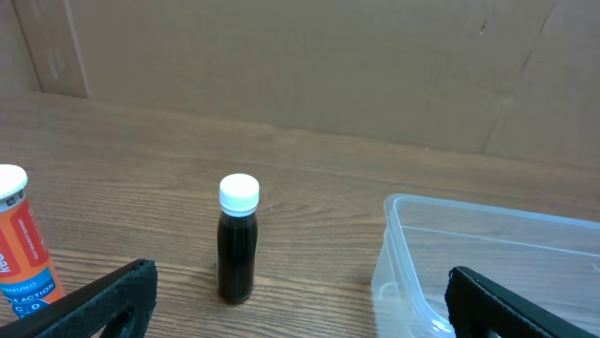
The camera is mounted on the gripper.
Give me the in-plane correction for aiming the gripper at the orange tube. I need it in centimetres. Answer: 16.2 to the left, then 6.8 down
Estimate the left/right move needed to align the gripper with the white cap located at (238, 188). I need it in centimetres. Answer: 4.6 to the left
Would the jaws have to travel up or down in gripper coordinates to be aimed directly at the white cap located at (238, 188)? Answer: down
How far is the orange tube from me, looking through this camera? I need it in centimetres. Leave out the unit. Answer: 18.1
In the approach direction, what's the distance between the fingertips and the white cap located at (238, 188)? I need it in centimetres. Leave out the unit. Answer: 12.6
